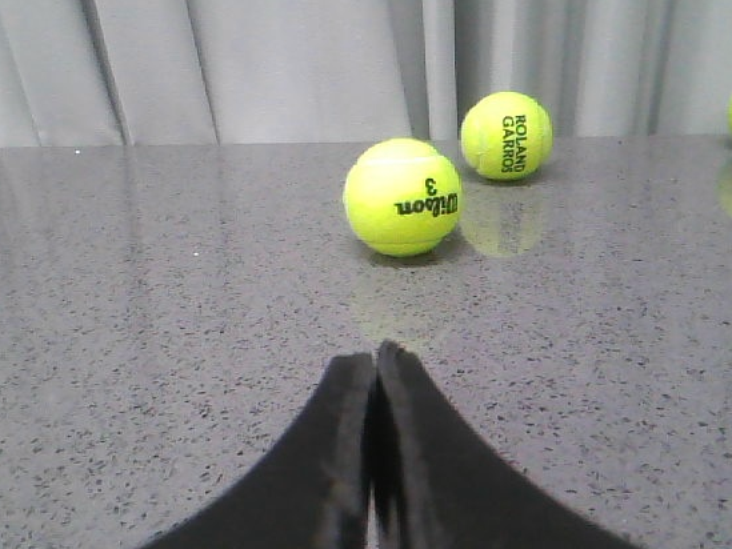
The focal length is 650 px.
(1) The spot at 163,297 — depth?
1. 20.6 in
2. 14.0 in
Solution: 2
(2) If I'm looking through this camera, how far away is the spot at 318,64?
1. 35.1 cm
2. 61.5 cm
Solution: 2
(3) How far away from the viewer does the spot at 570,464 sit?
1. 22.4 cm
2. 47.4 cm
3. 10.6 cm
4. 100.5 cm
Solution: 1
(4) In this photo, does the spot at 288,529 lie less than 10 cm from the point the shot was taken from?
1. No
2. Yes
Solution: 2
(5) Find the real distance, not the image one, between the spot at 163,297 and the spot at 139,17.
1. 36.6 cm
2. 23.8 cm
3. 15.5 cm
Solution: 1
